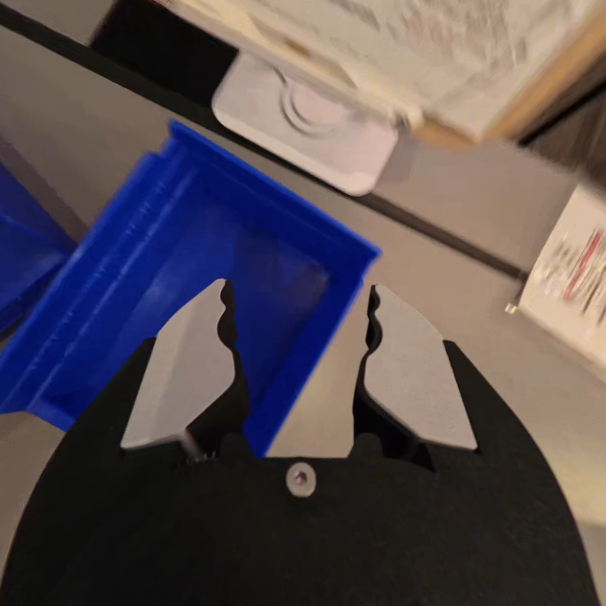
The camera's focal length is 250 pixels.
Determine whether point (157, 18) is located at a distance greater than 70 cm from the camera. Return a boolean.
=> False
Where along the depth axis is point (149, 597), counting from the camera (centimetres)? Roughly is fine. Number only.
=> 4
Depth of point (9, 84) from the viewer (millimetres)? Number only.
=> 297
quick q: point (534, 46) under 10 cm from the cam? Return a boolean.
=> False
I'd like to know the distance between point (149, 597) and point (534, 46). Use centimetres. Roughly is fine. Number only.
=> 27
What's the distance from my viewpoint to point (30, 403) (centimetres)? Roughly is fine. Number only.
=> 23
